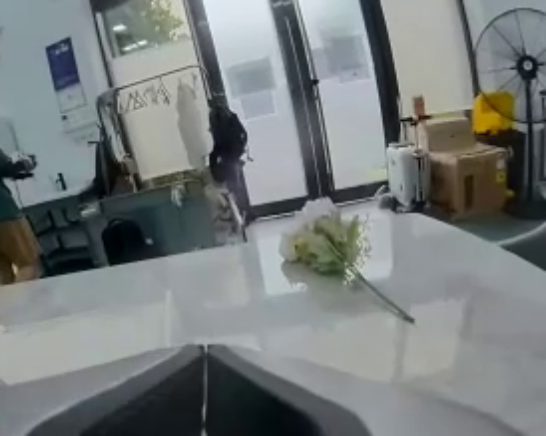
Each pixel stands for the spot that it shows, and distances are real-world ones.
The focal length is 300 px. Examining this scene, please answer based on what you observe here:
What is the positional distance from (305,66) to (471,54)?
1680mm

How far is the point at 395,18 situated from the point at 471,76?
951 millimetres

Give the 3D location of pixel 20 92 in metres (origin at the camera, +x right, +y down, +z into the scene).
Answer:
(-2.394, -1.225, 2.117)

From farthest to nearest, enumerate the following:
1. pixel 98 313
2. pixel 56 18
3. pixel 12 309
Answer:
1. pixel 56 18
2. pixel 12 309
3. pixel 98 313

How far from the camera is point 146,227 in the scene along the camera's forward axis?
86.78 inches

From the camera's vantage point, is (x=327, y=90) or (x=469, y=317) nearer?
(x=469, y=317)

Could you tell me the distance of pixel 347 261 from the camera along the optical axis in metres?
0.480

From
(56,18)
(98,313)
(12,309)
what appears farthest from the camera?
(56,18)

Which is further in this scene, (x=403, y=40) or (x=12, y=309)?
(x=403, y=40)

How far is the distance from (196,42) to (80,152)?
148.6 cm

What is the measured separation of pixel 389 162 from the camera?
2.468 m

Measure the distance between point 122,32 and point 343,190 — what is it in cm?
264.2

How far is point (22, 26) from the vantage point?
1.915m

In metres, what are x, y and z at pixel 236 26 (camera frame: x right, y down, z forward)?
(-0.273, -1.729, 2.416)

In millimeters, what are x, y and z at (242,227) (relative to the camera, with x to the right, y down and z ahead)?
(-252, 85, 2492)

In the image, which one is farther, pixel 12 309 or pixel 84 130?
pixel 84 130

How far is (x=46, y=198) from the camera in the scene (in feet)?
7.645

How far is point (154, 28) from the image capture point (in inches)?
92.60

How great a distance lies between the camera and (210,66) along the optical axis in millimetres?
2500

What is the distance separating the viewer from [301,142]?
277.9cm

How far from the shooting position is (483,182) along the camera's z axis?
2.100m

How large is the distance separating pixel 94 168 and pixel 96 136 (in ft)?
0.982

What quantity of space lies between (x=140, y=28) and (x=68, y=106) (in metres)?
1.019
